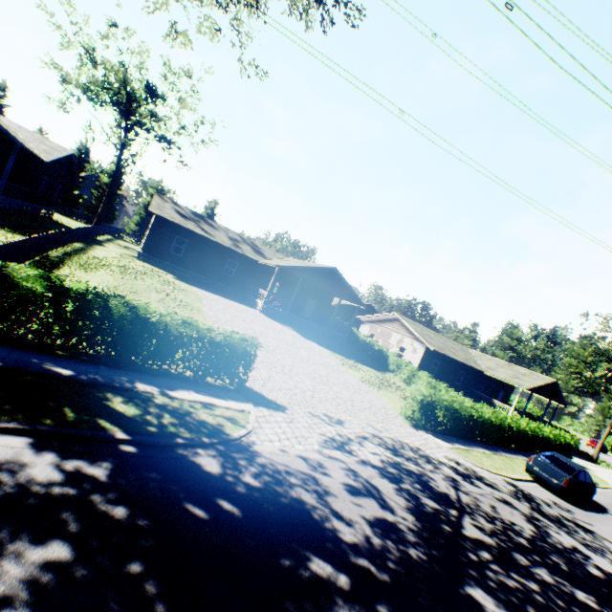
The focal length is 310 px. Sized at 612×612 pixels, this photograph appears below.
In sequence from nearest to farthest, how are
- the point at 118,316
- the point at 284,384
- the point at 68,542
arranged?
the point at 68,542 < the point at 118,316 < the point at 284,384

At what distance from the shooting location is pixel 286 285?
32.9 meters

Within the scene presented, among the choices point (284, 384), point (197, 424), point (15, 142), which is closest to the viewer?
point (197, 424)

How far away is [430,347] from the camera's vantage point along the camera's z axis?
2966 centimetres

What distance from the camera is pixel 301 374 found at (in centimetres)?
1590

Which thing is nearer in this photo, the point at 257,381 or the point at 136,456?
the point at 136,456

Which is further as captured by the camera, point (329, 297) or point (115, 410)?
point (329, 297)

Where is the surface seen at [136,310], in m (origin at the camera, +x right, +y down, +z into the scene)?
(-4.94, 0.13, 8.91)

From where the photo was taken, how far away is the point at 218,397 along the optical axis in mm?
9422

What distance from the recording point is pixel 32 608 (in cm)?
304

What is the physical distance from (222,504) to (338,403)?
945 centimetres

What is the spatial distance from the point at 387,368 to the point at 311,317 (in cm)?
1024

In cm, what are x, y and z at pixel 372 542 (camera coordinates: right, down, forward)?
(131, 466, 602)

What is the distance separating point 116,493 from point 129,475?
1.51ft

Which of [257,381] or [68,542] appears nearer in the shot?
[68,542]

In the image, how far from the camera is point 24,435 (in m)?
5.09

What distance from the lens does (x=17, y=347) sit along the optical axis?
7422 millimetres

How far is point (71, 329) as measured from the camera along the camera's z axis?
26.4 feet

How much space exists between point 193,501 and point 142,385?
13.1ft

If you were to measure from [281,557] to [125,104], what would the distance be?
46.0 m

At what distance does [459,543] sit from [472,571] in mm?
815

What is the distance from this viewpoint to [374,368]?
2798cm

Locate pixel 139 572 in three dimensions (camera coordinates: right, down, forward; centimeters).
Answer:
(-205, 328, 377)
